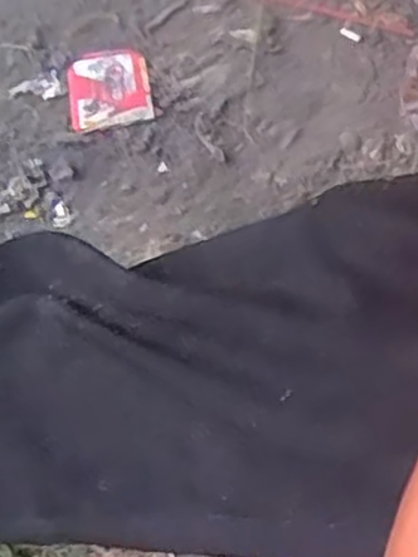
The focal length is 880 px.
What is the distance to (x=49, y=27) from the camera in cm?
95.4

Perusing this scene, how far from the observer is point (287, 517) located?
399 millimetres

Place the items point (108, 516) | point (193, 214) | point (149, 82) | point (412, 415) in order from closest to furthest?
point (412, 415)
point (108, 516)
point (193, 214)
point (149, 82)

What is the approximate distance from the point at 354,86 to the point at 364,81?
11 mm

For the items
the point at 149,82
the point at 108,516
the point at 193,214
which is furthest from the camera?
the point at 149,82

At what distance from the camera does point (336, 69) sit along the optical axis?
0.872 metres

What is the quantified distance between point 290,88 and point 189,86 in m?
0.097

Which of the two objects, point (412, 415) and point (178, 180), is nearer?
point (412, 415)

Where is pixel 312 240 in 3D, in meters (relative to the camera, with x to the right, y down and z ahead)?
(0.045, -0.016, 0.378)

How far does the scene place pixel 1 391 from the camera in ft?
1.518

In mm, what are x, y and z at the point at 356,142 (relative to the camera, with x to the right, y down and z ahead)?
(137, -125, 813)

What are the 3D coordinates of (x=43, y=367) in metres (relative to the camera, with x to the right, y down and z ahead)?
(-0.084, 0.046, 0.454)

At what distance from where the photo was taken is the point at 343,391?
36.4 cm

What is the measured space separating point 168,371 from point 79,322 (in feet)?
0.185

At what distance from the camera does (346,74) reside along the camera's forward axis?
865mm

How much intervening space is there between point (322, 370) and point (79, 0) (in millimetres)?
718

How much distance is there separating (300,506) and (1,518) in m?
0.185

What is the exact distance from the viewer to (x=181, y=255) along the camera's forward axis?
1.431ft

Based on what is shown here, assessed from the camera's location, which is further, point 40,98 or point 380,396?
point 40,98

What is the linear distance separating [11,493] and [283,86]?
1.697 ft

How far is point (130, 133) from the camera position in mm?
845

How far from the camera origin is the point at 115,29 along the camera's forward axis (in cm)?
94.3
